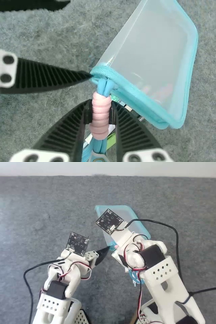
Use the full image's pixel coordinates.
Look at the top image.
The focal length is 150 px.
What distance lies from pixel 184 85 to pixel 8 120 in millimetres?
301

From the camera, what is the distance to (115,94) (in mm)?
178

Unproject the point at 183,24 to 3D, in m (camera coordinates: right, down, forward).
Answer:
(0.137, -0.108, 0.292)

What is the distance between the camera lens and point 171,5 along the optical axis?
28.8cm

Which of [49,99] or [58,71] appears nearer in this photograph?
[58,71]

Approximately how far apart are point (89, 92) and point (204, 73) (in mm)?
223

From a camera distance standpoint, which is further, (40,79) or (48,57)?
(48,57)

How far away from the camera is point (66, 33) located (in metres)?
0.25

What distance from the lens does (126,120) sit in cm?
10.6

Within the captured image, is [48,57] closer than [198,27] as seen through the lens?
Yes

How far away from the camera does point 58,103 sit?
247 millimetres

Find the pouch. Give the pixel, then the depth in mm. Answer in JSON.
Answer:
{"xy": [151, 64], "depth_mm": 249}

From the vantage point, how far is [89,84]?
0.840 feet

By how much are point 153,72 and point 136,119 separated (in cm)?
15.9

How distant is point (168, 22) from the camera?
27.6cm

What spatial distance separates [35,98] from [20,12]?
140 mm

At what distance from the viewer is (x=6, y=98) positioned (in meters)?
0.23

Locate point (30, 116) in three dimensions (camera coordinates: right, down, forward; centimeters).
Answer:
(-12.6, 5.5, 24.0)
